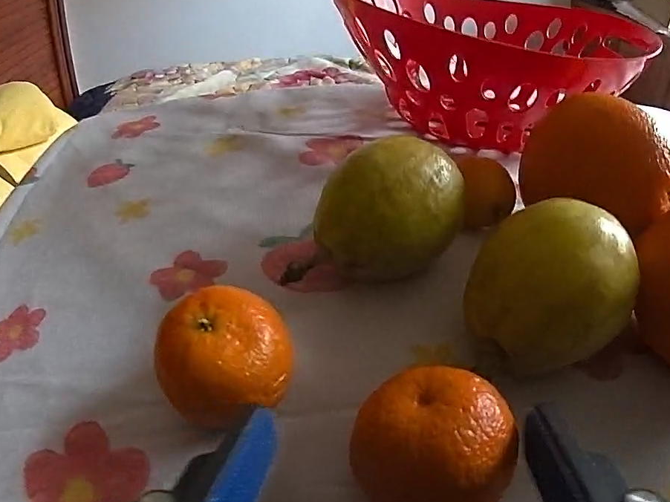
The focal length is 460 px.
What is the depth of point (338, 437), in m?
0.141
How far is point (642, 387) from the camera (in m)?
0.164
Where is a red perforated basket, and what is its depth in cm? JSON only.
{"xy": [622, 72], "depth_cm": 22.3}
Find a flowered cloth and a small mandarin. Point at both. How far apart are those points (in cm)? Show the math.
Flowered cloth: at (110, 246), depth ≈ 19.9 cm
Small mandarin: at (433, 447), depth ≈ 10.1 cm
Difference in the image plane ≈ 16.8 cm
Depth difference = 19.9 - 10.1 = 9.8 cm
Straight-line distance = sqrt(difference in the image plane^2 + depth difference^2) = sqrt(16.8^2 + 9.8^2) = 19.4 cm
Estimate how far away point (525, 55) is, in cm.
20.4
